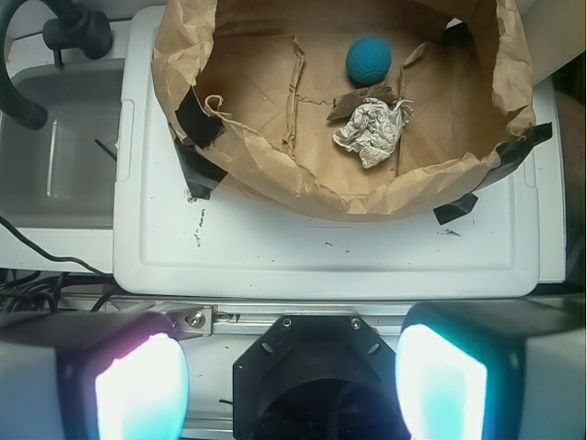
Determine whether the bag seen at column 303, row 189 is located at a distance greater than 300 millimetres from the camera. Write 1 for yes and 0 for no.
0

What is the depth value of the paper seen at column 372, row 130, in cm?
26.3

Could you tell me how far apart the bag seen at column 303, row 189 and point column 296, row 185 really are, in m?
0.004

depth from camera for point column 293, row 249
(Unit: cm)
28.0

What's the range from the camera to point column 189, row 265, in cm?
28.2

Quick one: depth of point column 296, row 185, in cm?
15.9

